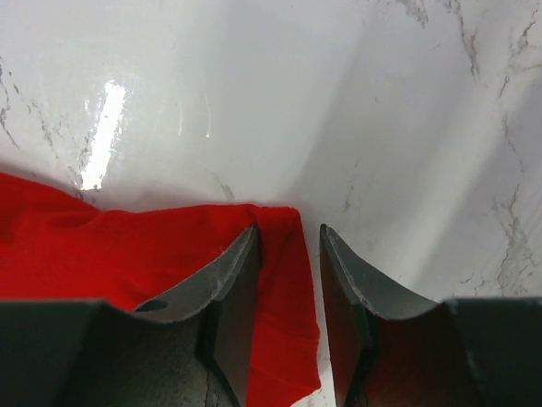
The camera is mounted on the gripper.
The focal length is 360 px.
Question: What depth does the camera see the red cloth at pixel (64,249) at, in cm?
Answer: 14.1 cm

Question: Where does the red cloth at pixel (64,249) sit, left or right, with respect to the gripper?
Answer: left

